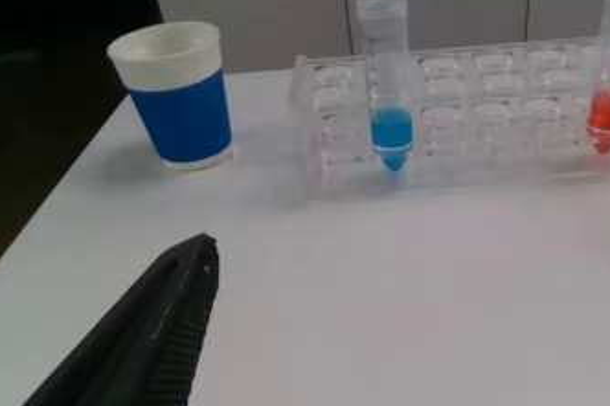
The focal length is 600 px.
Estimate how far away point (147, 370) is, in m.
0.085
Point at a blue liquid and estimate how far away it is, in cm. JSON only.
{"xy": [392, 135], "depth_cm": 39.6}
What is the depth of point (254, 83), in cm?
57.6
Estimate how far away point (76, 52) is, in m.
2.836
